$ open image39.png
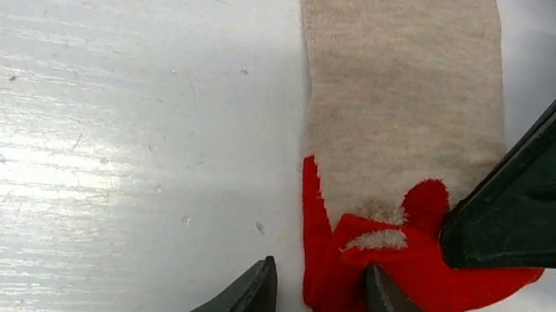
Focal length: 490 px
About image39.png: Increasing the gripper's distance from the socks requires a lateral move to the left.
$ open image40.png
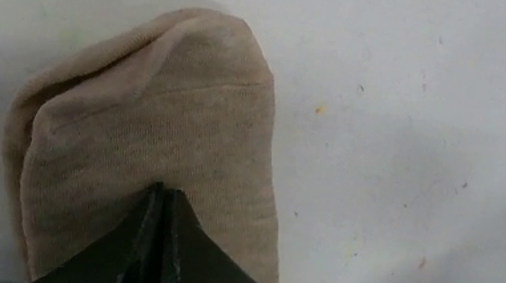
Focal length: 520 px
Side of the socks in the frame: left.
